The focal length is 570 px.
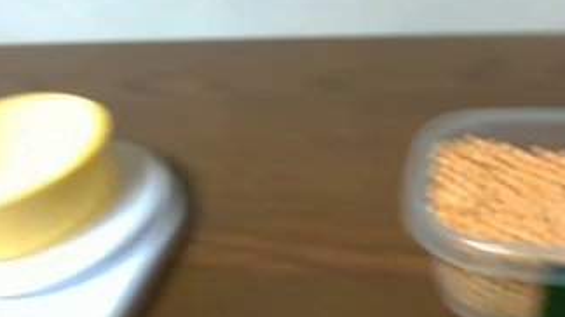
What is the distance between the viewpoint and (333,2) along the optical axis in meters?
0.60

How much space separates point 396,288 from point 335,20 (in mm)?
371

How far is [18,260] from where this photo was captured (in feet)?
1.05

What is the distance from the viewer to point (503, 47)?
535 mm

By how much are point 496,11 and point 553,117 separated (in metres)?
0.29

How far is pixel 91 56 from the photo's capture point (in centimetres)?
67.4

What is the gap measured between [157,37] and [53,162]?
31.4cm

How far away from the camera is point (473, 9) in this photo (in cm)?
56.5

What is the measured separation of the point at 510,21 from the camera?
56.1 cm

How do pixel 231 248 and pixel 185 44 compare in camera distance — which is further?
pixel 185 44

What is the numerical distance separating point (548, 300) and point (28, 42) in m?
0.67

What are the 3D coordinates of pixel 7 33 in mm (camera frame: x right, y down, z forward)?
(-318, -144, 723)

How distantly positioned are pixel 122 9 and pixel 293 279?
17.62 inches

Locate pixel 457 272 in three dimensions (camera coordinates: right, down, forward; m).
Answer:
(0.084, 0.055, 0.261)

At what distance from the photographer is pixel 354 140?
0.44 metres

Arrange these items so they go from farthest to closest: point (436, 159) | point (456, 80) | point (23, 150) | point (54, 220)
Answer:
point (456, 80)
point (23, 150)
point (54, 220)
point (436, 159)

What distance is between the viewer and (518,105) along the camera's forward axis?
44.6cm

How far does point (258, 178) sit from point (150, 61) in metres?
0.27

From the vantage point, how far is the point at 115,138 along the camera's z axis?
506 mm

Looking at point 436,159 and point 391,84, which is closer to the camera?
point 436,159

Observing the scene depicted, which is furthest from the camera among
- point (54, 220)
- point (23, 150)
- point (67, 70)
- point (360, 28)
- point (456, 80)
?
point (67, 70)

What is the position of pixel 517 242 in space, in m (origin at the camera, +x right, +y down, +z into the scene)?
(0.098, 0.035, 0.225)

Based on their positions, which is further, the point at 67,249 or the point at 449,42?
the point at 449,42
